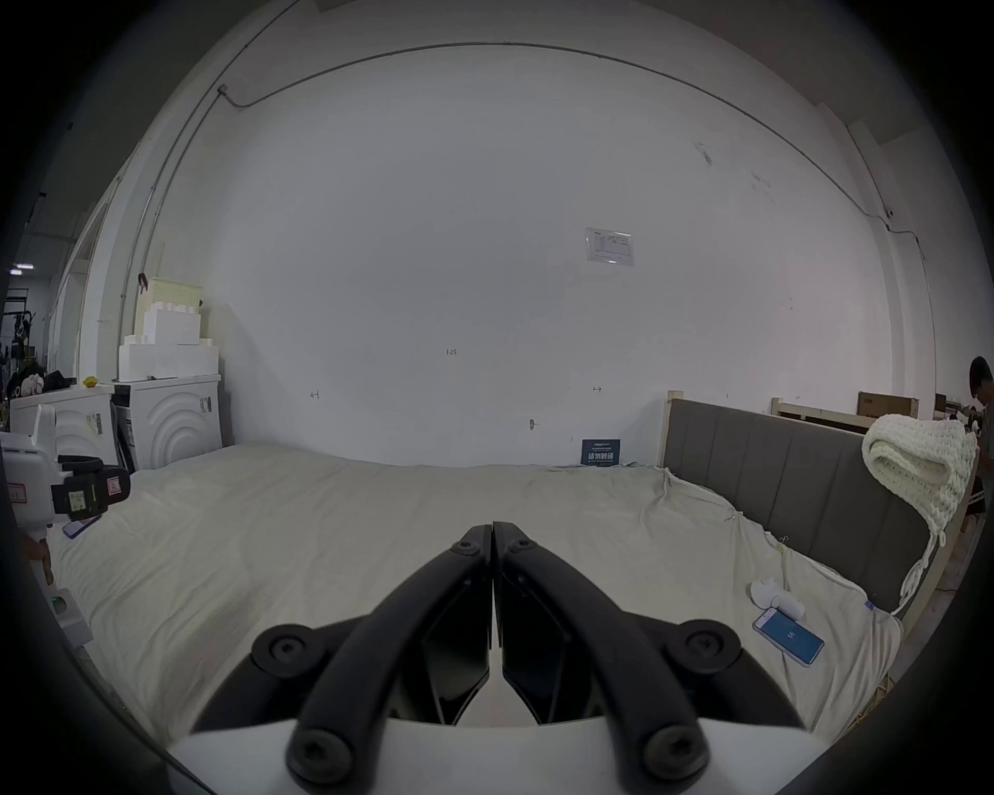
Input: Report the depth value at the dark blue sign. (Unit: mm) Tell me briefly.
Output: It's roughly 1225 mm from the lens.
